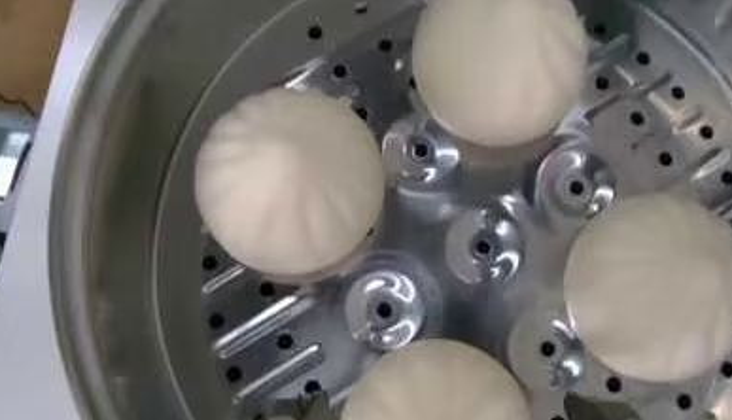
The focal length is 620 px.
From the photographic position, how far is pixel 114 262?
227mm

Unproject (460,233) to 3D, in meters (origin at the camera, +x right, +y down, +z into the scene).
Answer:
(0.043, 0.011, 0.274)

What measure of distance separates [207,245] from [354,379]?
0.282 ft

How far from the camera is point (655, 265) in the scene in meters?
0.224

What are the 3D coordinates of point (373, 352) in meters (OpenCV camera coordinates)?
(0.004, 0.061, 0.262)

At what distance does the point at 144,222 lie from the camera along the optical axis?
0.254 meters

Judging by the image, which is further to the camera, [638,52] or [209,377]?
[638,52]

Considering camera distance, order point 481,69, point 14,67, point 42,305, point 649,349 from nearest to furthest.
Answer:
point 649,349, point 481,69, point 42,305, point 14,67

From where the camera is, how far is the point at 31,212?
1.447 feet

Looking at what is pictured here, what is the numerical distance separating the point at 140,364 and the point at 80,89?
0.322 ft

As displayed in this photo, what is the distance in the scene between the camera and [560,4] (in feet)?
0.829

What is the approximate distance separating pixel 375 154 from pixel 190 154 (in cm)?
8.1

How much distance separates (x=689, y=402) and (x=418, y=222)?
0.465 feet

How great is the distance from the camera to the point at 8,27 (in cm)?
131.9

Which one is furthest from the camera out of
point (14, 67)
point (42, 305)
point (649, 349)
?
point (14, 67)

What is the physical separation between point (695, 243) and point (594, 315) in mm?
46

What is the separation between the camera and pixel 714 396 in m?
0.248

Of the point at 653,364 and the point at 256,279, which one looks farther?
the point at 256,279

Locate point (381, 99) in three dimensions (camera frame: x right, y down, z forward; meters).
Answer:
(0.008, -0.050, 0.289)

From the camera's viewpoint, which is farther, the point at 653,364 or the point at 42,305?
the point at 42,305

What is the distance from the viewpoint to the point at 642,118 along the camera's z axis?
0.926ft

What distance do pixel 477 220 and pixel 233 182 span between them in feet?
0.350

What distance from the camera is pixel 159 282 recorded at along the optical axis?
25.8 cm
